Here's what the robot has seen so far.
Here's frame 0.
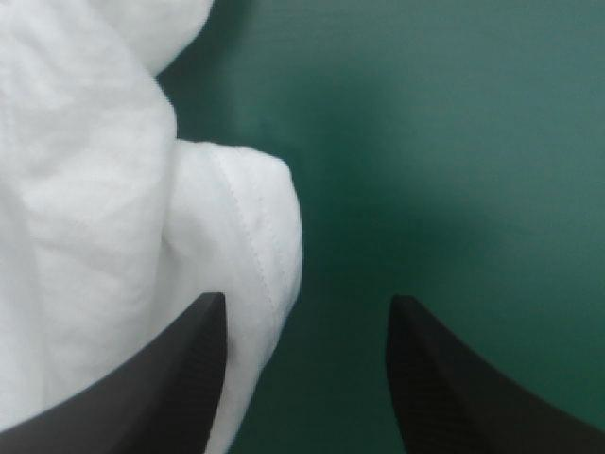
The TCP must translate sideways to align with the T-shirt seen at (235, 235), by 19mm to the left.
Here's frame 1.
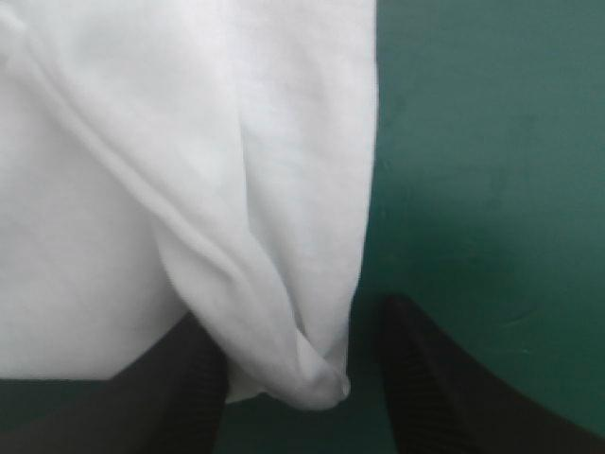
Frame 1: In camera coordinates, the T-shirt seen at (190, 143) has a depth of 96mm.
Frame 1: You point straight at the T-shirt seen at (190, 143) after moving 24mm to the left and 51mm up.
